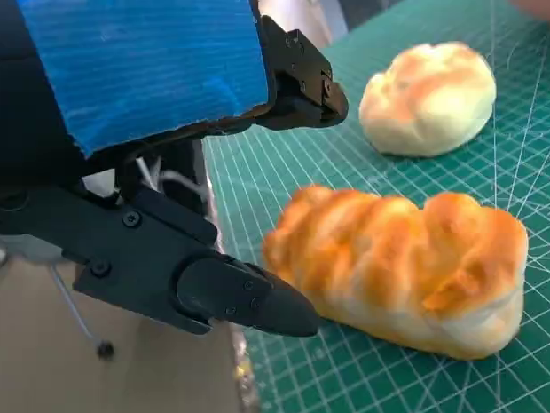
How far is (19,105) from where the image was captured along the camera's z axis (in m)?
0.050

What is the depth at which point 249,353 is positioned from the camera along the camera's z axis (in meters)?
0.177

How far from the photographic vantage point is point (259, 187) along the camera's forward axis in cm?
27.7

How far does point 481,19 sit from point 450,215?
0.916 ft

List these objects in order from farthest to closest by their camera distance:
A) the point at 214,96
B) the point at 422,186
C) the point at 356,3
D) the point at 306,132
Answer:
1. the point at 356,3
2. the point at 306,132
3. the point at 422,186
4. the point at 214,96

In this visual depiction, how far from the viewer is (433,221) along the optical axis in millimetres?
130

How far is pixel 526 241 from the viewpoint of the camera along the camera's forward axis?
4.50 inches

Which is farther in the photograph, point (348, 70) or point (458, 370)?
point (348, 70)

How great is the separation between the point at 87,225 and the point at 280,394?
0.404 feet

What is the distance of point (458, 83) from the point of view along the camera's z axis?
0.632 ft

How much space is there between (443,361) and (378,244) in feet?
0.174

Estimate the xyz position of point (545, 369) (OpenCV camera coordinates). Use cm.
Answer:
(9.4, 5.7, 12.0)

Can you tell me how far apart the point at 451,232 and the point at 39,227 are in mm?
122

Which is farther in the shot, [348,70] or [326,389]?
[348,70]

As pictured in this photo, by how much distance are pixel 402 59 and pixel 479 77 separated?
0.046 metres

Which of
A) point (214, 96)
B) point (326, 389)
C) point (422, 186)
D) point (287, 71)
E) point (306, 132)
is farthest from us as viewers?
point (306, 132)

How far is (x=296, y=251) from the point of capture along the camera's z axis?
158mm

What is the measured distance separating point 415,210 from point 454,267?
31mm

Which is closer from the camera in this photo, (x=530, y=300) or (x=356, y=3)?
(x=530, y=300)

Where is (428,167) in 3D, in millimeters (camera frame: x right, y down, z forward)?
(93, -24, 211)

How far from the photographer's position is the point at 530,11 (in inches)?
9.09

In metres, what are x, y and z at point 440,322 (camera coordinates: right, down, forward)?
(0.056, 0.040, 0.118)

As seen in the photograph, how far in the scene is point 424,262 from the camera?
0.125 m
